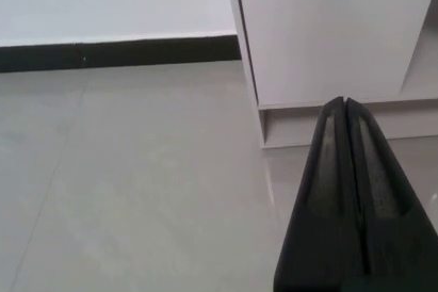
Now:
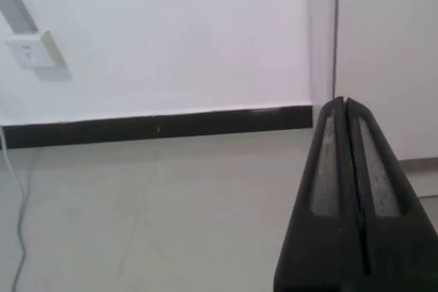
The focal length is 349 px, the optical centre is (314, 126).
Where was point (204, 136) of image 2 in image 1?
[135, 68]
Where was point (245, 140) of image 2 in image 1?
[181, 72]
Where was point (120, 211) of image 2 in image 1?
[40, 150]
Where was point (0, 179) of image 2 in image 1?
out of view
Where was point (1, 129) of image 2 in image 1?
out of view
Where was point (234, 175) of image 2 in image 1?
[166, 112]
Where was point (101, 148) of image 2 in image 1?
[20, 79]
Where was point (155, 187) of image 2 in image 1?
[78, 124]
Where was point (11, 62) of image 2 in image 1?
out of view
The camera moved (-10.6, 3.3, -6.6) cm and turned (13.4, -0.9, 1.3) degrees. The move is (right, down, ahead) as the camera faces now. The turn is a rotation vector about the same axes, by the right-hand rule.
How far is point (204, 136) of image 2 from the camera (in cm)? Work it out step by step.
Same point in image 1: (135, 68)
Lens distortion: small
Without the rotation = (135, 68) rotated by (-13.4, 0.9, -1.3) degrees = (143, 154)
Disparity in x = 143 - 204 = -61 px
Pixels from centre = 143 - 314 = -171 px
Depth = (focal length * move right - pixels from centre * move ahead) / disparity = (349 * (-10.6) - (-171) * (-6.6)) / (-61) = (-3699.4 - 1128.6) / (-61) = -4828 / (-61) = 79.1 cm
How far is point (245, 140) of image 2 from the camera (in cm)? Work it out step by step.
Same point in image 1: (181, 72)
Lens distortion: small
Without the rotation = (181, 72) rotated by (-13.4, 0.9, -1.3) degrees = (188, 157)
Disparity in x = 188 - 245 = -57 px
Pixels from centre = 188 - 314 = -126 px
Depth = (focal length * move right - pixels from centre * move ahead) / disparity = (349 * (-10.6) - (-126) * (-6.6)) / (-57) = (-3699.4 - 831.6) / (-57) = -4531 / (-57) = 79.5 cm
